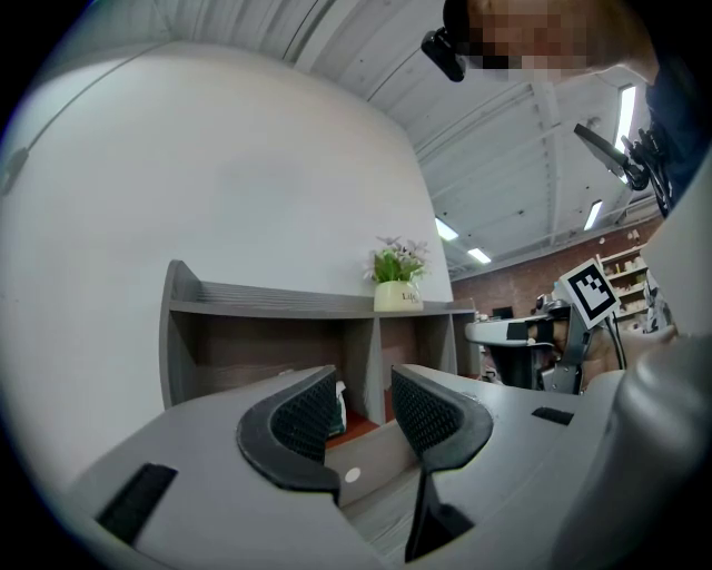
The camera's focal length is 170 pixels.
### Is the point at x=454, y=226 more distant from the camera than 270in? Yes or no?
no

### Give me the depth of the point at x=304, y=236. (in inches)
15.5in

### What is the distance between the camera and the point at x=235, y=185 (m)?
0.312m

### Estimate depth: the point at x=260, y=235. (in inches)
13.1in

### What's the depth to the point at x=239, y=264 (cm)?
29.5cm

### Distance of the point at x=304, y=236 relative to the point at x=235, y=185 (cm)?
21.4cm

